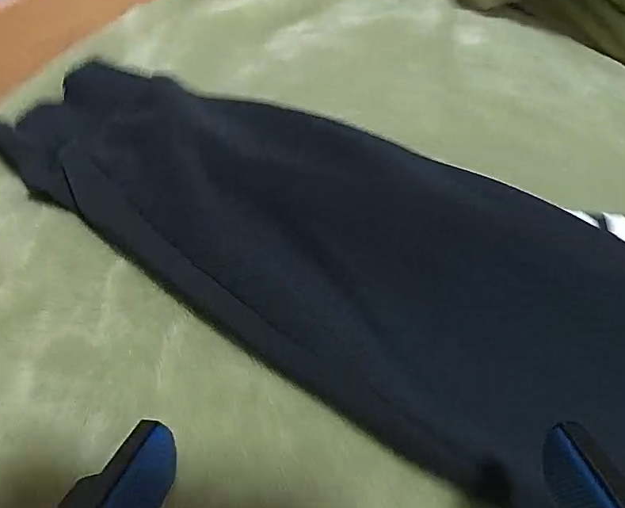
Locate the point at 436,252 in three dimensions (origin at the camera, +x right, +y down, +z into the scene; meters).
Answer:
(0.044, -0.001, 0.168)

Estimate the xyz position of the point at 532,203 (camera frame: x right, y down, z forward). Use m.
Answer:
(0.089, -0.022, 0.184)

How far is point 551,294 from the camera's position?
15.7cm

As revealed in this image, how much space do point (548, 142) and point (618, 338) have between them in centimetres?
14.9

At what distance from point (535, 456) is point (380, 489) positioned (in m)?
0.048

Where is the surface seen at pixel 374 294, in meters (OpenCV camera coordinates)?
(0.020, 0.013, 0.160)

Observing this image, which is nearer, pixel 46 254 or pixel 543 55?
pixel 46 254

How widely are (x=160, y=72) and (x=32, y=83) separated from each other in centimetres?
8.0

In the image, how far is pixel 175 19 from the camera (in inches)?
12.03

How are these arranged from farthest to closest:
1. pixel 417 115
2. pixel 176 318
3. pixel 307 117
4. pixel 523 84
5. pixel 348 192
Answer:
pixel 523 84 > pixel 417 115 > pixel 307 117 > pixel 348 192 > pixel 176 318

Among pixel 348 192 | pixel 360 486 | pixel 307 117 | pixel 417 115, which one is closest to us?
pixel 360 486

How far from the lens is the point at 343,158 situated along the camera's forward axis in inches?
7.71

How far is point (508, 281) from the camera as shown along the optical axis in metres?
0.161

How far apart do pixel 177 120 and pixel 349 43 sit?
0.156m

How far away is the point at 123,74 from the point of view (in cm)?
24.3

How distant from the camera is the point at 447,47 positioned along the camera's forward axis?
0.326 m

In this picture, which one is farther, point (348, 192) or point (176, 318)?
point (348, 192)

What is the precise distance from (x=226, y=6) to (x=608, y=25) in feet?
1.176

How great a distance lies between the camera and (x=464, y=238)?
0.172m

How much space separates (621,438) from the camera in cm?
12.5

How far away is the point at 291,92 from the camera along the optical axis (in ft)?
0.853
